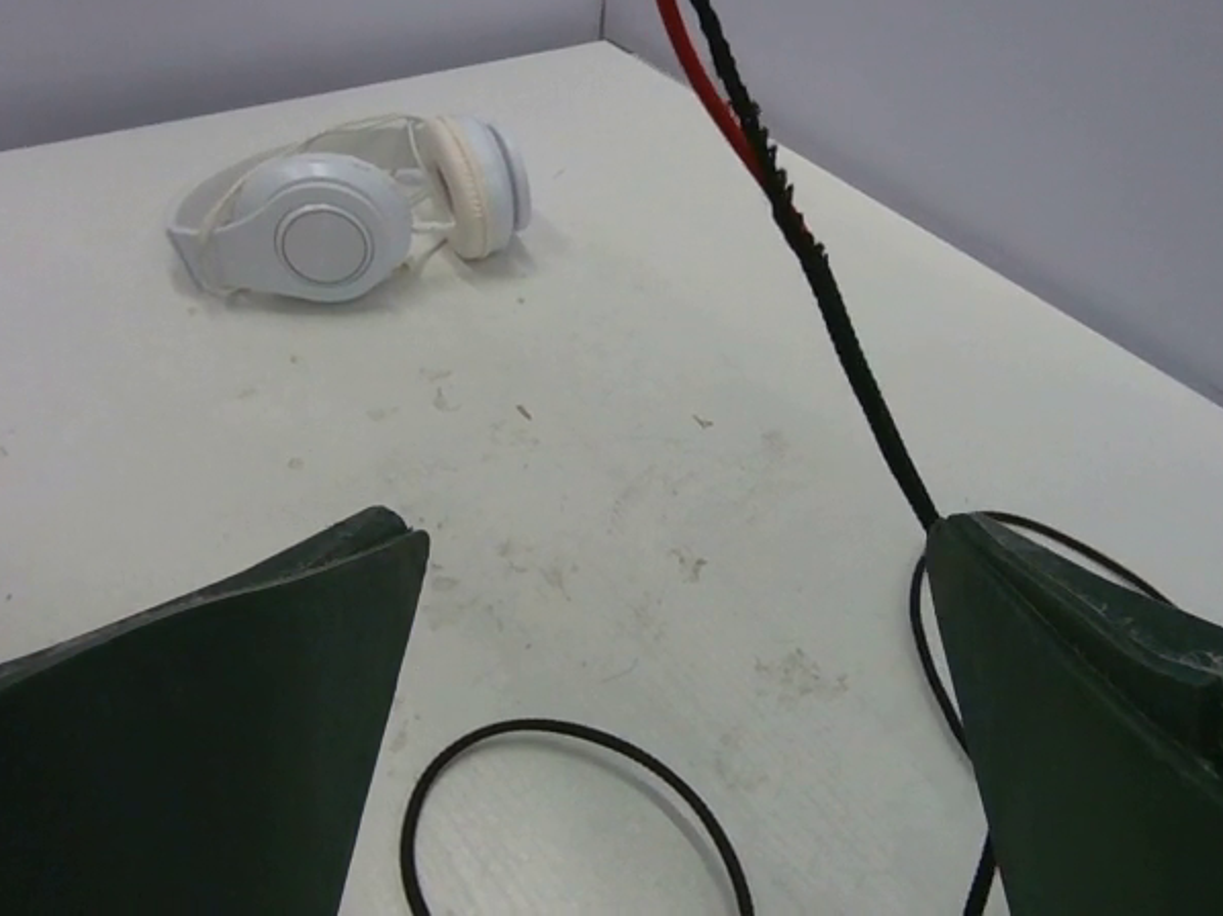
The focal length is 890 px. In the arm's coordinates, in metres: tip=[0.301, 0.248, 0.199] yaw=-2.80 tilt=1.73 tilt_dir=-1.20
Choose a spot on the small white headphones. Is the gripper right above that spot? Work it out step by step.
Small white headphones: at (297, 225)
Going straight down, the gripper lands: below the picture
Gap right in the picture: about -0.184 m
Gap up in the picture: about 0.312 m
Picture right, in the arm's axes = (cos(yaw), sin(yaw)) = (cos(-2.80), sin(-2.80)) = (-0.942, -0.335)
Picture up, in the arm's axes = (-sin(yaw), cos(yaw)) = (0.335, -0.942)
Move = gap right * picture right + gap up * picture up = -0.184 * (-0.942, -0.335) + 0.312 * (0.335, -0.942) = (0.278, -0.232) m
New position = tip + move = (0.301, 0.248) + (0.278, -0.232) = (0.579, 0.016) m
Length of the move = sqrt(0.278^2 + (-0.232)^2) = 0.362 m
Lined up (within 0.02 m)? 0.362 >= 0.02, so no
